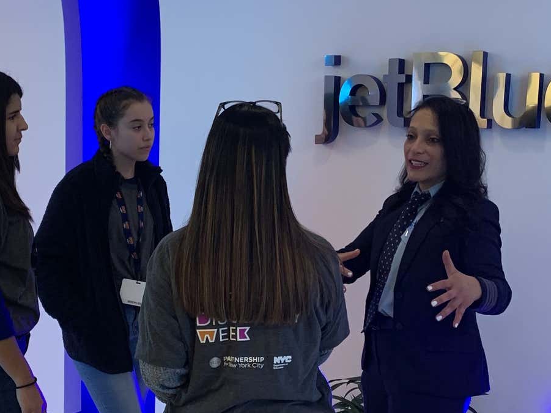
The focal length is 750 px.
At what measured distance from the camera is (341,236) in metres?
3.41

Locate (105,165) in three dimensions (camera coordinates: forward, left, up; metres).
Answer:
(2.56, 0.58, 0.14)

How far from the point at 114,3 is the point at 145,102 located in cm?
159

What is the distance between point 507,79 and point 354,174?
752mm

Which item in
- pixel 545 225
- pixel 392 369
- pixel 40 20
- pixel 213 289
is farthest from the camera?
pixel 40 20

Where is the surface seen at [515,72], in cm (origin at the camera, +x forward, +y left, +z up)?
(303, -95, 53)

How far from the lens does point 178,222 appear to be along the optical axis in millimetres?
3842

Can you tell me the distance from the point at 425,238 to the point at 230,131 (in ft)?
2.98

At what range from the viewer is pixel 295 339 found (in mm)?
1602

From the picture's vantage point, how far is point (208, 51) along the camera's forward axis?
361 centimetres

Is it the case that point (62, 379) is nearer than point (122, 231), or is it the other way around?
point (122, 231)

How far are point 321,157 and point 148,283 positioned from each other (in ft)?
6.32

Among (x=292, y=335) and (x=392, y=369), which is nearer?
(x=292, y=335)

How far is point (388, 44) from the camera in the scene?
324 cm

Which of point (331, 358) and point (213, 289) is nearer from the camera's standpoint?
point (213, 289)

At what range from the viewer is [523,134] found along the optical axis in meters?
3.04

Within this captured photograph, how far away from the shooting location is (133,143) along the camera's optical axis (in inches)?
102

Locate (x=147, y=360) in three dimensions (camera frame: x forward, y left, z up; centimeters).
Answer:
(156, 27, -32)

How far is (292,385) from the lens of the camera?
158 cm

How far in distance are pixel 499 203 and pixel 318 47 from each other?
1036mm

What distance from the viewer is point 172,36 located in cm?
370

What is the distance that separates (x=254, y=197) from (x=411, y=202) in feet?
3.16

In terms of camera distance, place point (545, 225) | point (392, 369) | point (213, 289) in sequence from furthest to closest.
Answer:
point (545, 225)
point (392, 369)
point (213, 289)
